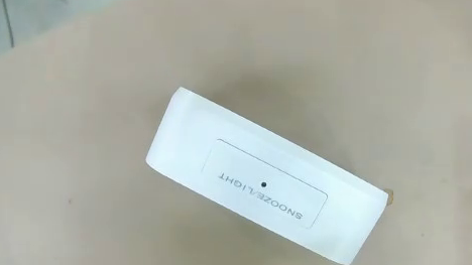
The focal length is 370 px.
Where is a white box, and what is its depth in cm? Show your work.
Location: (266, 177)
Edges: (160, 124), (370, 232)
Span in pixels = sqrt((370 - 160)^2 + (232 - 124)^2) = 236 px
Physical span ≈ 13.2 cm
Depth = focal length * physical span / span in pixels = 370 * 13.2 / 236 = 20.7 cm
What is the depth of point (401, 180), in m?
0.262
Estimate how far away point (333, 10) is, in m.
0.250
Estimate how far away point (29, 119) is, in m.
0.275
